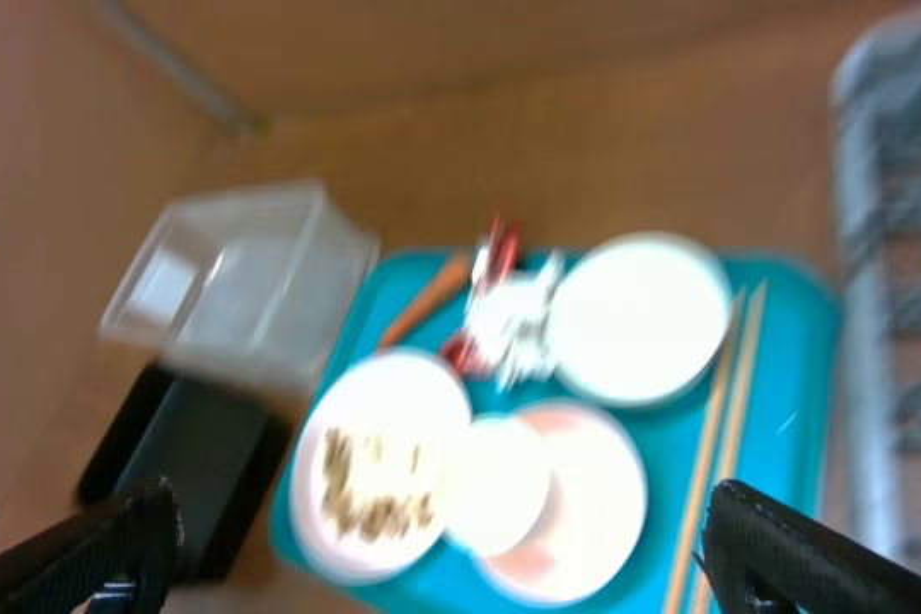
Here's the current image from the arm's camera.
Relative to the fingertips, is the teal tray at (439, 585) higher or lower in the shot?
lower
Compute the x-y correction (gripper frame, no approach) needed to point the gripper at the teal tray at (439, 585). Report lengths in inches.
left by 0.1 in, down by 11.1 in
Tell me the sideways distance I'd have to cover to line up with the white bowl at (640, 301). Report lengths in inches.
right by 5.4 in
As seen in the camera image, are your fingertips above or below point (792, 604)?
above
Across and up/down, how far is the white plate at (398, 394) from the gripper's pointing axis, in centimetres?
left by 4.0 cm, down by 20.7 cm
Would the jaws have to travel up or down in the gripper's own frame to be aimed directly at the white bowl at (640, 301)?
down
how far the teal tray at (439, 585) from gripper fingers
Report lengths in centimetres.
about 35.2 cm
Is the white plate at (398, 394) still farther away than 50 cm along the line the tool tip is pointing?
nope
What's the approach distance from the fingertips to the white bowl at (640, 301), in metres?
about 0.280 m
